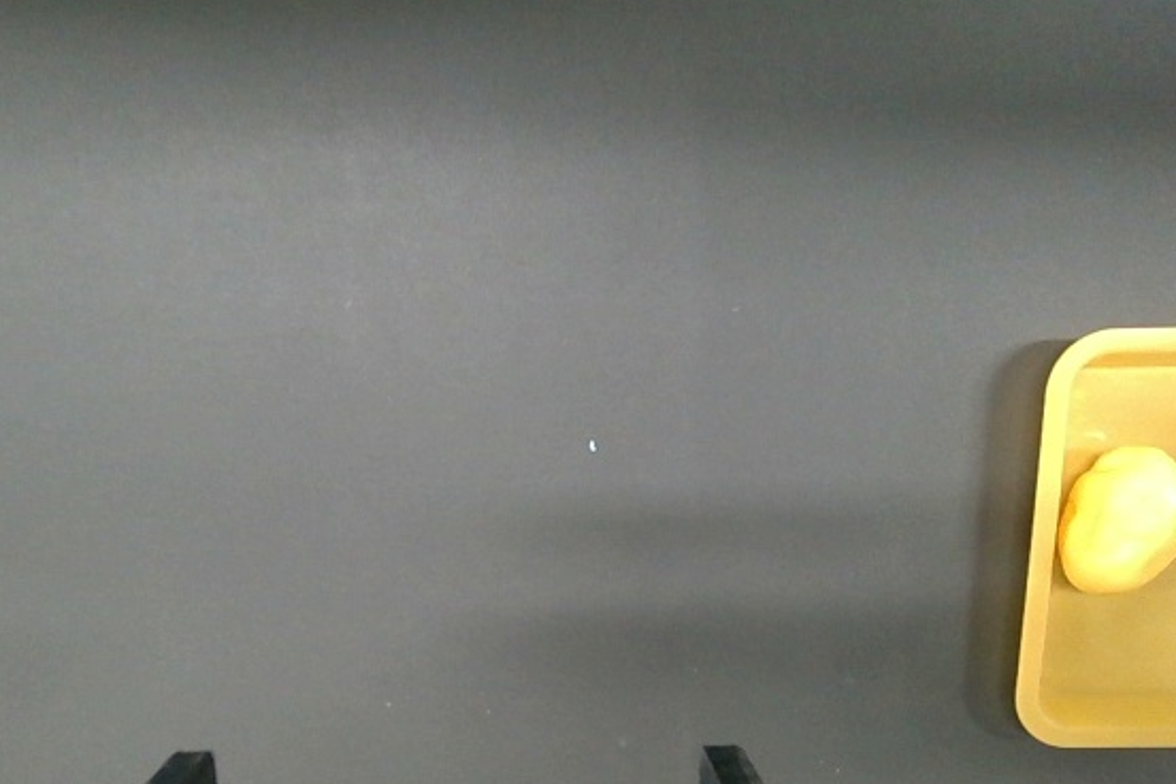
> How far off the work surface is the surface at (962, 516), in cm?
0.0 centimetres
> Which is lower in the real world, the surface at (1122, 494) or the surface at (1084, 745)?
the surface at (1084, 745)
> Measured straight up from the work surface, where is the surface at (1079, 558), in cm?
3.6 centimetres
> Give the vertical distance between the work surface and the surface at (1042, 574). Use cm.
2.7 centimetres
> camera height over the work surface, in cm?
51.9 centimetres
